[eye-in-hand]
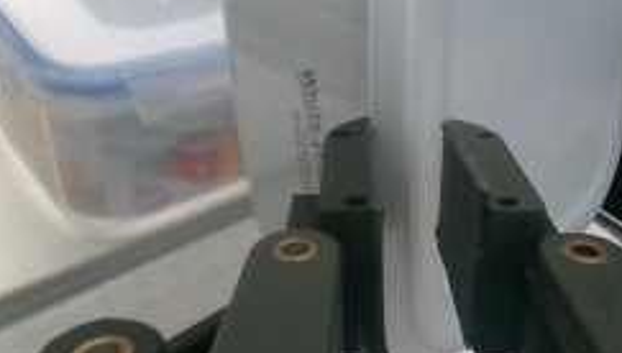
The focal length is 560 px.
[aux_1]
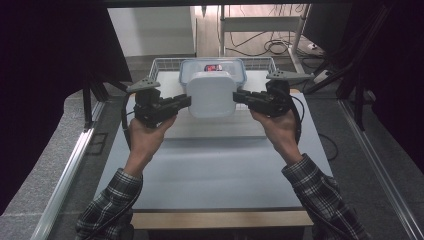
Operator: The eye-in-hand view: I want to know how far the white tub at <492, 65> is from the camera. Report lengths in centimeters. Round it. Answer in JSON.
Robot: {"answer_cm": 15}
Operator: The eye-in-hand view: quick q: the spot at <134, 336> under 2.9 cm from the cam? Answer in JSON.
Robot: {"answer": false}
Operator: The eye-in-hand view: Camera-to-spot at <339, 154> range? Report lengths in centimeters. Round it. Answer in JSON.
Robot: {"answer_cm": 10}
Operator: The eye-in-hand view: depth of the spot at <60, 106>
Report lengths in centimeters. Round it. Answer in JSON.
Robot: {"answer_cm": 16}
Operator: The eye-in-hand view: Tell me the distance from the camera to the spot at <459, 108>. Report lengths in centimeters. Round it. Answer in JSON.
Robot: {"answer_cm": 14}
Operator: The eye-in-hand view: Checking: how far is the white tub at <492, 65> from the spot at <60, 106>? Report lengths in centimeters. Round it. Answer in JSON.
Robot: {"answer_cm": 12}
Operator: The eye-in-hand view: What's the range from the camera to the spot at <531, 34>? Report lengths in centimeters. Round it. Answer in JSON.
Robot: {"answer_cm": 15}
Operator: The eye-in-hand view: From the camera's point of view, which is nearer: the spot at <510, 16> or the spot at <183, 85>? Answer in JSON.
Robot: {"answer": "spot at <510, 16>"}
